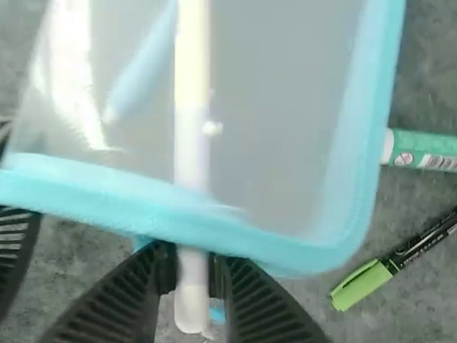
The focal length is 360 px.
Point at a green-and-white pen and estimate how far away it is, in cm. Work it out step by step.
Location: (426, 151)
Edges: (423, 169), (427, 133)
Span in the image = sqrt((427 - 423)**2 + (169 - 133)**2) = 36 px
Real span ~ 2.0 cm
Distance from the camera = focal length * real span / span in the image = 360 * 2.0 / 36 = 20.0 cm
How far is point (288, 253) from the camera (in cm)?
13.4
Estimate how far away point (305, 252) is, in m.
0.136
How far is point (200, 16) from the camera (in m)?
0.129
